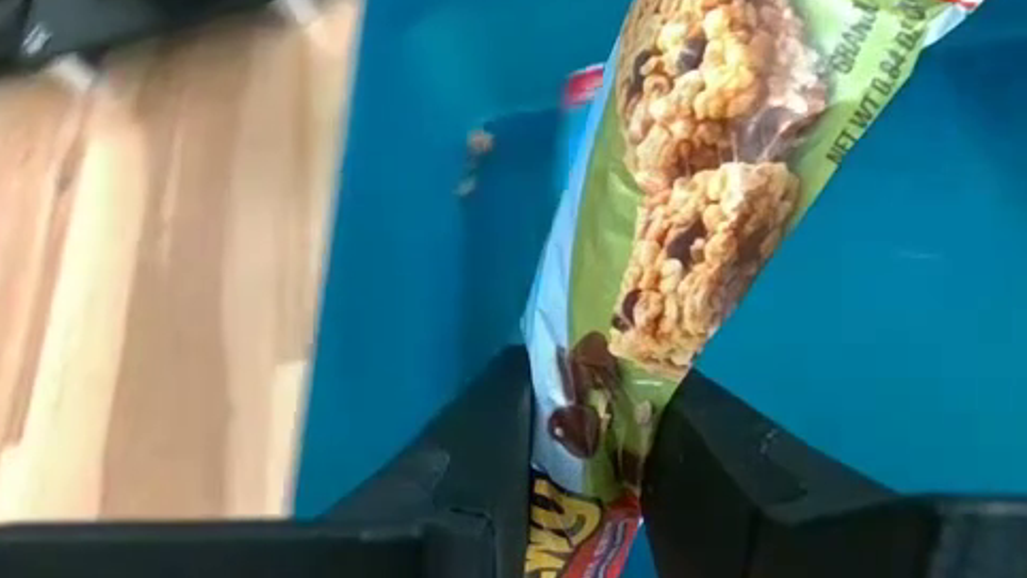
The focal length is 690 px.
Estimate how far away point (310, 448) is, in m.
0.130
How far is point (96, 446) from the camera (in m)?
0.216
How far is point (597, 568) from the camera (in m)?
0.093
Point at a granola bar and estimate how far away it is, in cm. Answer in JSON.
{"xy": [710, 225], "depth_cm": 7.7}
